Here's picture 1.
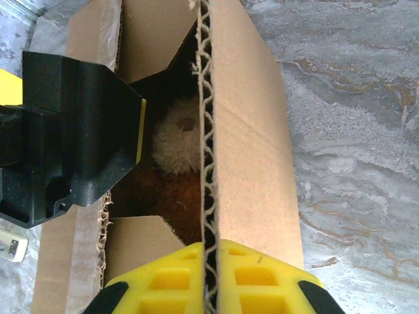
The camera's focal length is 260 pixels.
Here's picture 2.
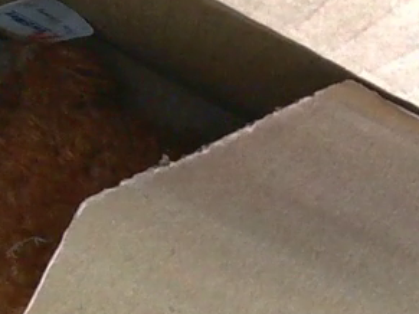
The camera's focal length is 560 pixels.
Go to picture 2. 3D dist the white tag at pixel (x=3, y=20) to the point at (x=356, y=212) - 15 centimeters
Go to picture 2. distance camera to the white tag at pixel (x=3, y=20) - 19 centimeters
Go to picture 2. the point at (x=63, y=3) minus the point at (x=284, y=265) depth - 11 centimeters
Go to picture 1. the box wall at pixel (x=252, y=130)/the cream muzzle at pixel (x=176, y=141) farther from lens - The cream muzzle
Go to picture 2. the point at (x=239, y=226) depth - 9 centimeters
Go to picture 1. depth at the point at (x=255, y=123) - 15 centimeters
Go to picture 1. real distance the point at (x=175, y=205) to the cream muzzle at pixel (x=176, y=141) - 5 centimeters
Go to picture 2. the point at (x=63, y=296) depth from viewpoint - 8 centimeters
